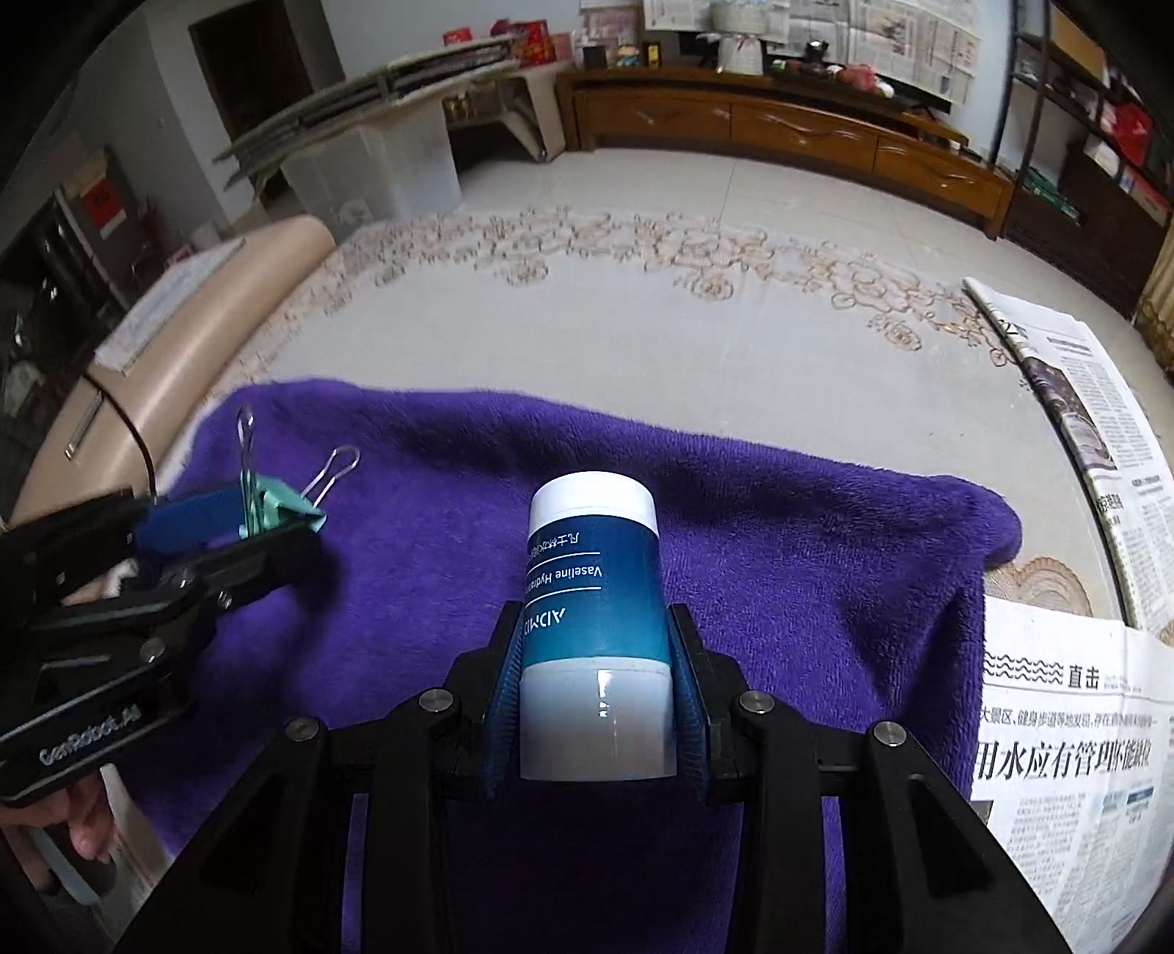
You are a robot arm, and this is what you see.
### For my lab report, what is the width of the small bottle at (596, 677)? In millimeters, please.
To fit around the small bottle at (596, 677), the fingers should spread 33 mm.

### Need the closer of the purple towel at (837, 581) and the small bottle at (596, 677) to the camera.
Of the purple towel at (837, 581) and the small bottle at (596, 677), the shallower in depth is the small bottle.

